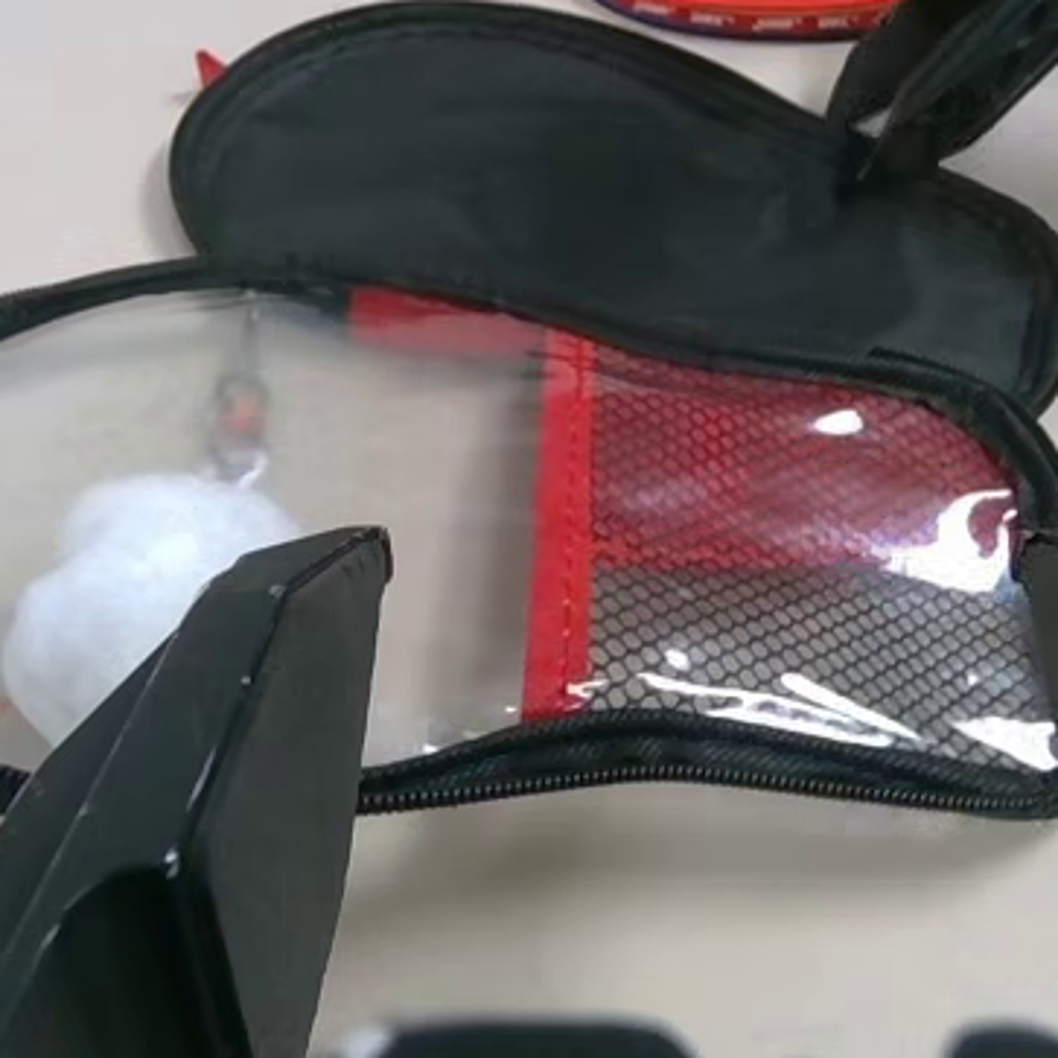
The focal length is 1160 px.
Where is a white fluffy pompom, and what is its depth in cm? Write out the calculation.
Position in the image: (150, 537)
Opposite edges: (4, 675), (225, 484)
Apparent size = √((225 - 4)² + (675 - 484)²) = 292 px
Real size ≈ 5.2 cm
Depth = focal length × real size / apparent size = 1160 × 5.2 / 292 = 20.7 cm
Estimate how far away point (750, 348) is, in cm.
27.3
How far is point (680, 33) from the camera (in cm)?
44.0
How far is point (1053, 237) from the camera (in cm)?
33.2
